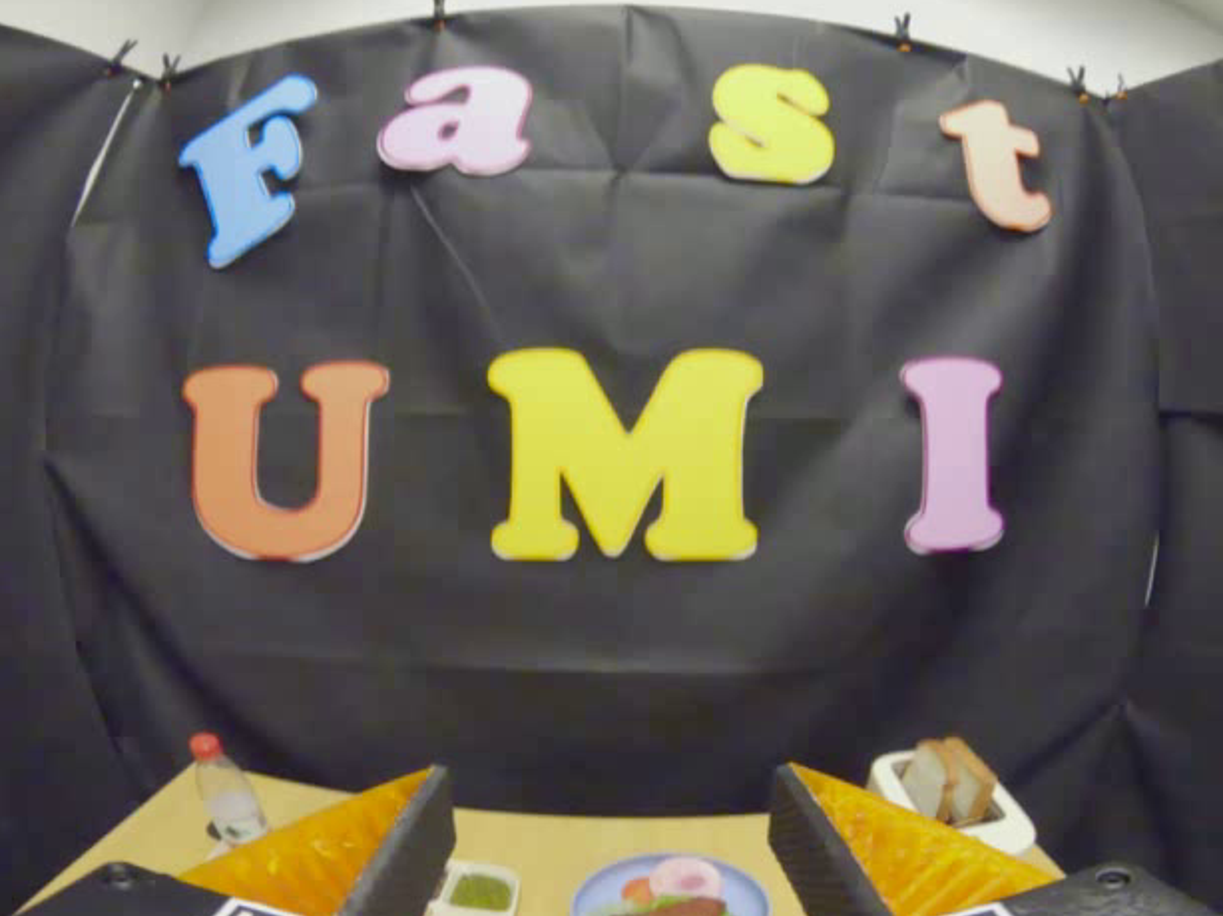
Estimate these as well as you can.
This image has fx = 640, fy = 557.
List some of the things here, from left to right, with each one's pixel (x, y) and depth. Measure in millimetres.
- orange foam letter: [226, 403]; 786 mm
- clear bottle: [228, 795]; 482 mm
- yellow foam letter: [686, 443]; 830 mm
- yellow foam letter: [771, 128]; 809 mm
- brown bread: [971, 799]; 497 mm
- orange foam letter: [994, 148]; 802 mm

